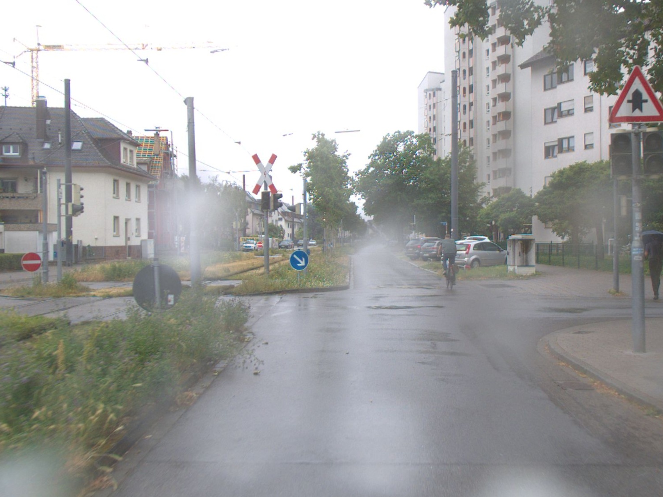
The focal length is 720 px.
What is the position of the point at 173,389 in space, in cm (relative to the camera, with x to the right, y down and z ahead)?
(-137, 117, 632)

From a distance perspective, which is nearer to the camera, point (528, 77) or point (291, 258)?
point (528, 77)

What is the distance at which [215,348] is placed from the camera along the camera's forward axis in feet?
30.0

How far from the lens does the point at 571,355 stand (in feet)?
30.7

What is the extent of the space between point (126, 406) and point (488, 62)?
6.64 metres

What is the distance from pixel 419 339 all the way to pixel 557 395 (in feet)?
13.3

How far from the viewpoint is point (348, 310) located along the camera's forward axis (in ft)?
72.2

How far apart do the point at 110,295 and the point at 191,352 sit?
13772mm

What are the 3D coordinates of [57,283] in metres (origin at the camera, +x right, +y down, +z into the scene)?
(-8.58, 1.05, 23.12)

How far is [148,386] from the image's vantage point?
607 cm

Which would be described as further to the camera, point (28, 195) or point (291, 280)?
point (28, 195)

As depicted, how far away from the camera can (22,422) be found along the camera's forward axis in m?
4.81

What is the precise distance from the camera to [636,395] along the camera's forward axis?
23.5 feet

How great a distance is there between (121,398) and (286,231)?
17200mm

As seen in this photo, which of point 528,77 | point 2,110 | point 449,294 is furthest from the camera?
point 2,110

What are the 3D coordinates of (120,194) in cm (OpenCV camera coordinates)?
(-1659, -408, 5759)

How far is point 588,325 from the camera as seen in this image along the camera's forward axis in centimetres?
1296

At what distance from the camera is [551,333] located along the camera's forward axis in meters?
12.0

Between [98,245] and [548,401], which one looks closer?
[548,401]

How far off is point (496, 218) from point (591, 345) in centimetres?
5570

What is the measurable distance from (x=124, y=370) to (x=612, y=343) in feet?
23.7

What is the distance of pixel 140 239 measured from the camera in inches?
2474

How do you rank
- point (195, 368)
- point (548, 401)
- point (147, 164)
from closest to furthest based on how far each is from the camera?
point (548, 401) → point (195, 368) → point (147, 164)
